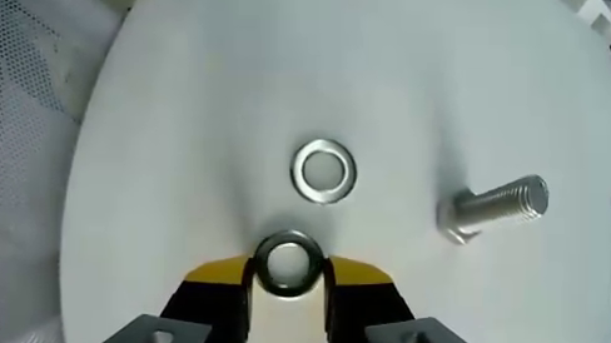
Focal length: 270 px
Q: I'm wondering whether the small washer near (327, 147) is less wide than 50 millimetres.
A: yep
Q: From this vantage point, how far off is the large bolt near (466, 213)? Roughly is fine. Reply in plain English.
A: 109 millimetres or so.
